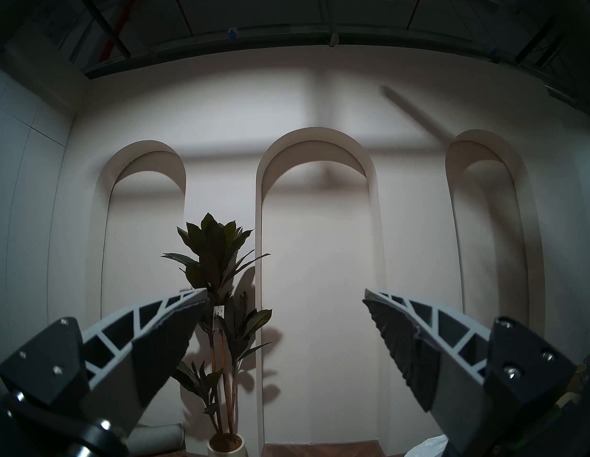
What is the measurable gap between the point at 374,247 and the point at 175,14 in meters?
4.18

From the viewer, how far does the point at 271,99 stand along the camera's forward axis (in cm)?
163.6

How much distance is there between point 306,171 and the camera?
5.678 ft

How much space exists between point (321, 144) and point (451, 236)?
1116mm

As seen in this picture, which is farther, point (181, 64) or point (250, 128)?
point (181, 64)

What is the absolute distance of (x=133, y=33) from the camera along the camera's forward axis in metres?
2.77

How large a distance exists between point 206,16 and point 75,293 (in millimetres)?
3915

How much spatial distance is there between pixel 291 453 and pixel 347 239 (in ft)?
4.89

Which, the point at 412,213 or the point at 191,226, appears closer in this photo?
the point at 191,226

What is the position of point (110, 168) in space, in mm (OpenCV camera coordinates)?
(-1462, -479, 1639)

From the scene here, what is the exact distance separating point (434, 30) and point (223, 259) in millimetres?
4605

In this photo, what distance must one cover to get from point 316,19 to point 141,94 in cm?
286.8

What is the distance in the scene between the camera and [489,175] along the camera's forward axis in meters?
1.69

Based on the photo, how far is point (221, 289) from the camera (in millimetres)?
1385

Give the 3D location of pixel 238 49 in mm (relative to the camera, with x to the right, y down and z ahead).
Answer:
(-467, -1502, 1760)

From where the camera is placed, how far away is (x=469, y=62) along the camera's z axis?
1.69 meters

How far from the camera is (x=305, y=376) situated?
1.48m

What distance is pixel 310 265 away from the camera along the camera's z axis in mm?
1610

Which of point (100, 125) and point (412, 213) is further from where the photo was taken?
point (100, 125)

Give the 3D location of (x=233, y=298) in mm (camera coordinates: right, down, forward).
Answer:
(-372, 425, 1382)

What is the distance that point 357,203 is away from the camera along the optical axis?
1675mm
